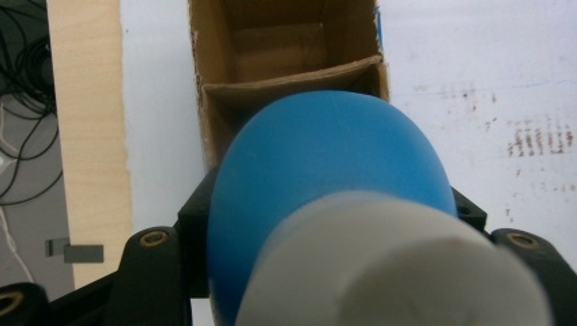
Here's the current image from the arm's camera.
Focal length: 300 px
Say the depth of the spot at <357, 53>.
The depth is 200 mm.

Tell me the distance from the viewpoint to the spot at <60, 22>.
333 mm, roughly.

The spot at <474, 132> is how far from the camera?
Looks like 321 mm.

